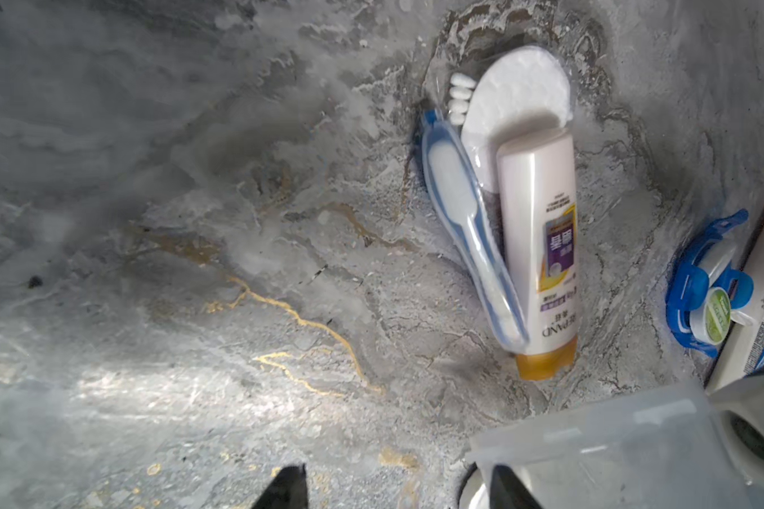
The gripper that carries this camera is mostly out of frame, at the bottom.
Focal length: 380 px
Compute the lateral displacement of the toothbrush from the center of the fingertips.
3.1 centimeters right
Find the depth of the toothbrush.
roughly 16.6 centimeters
